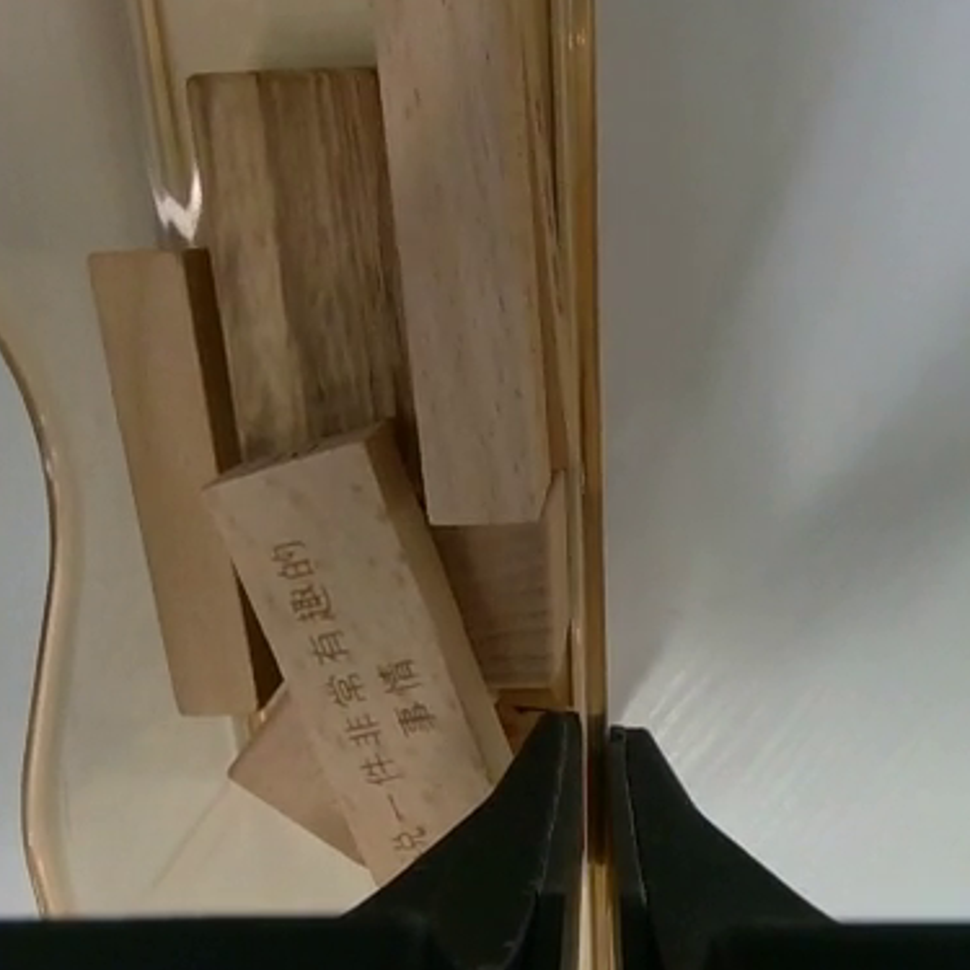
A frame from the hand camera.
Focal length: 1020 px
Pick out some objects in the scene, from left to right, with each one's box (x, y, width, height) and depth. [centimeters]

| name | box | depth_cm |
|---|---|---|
| wooden block | [91, 251, 188, 466] | 14.1 |
| wooden block | [189, 70, 220, 390] | 12.9 |
| wooden block | [207, 427, 303, 455] | 13.2 |
| wooden block | [228, 691, 134, 173] | 16.1 |
| wooden block | [435, 473, 134, 215] | 14.4 |

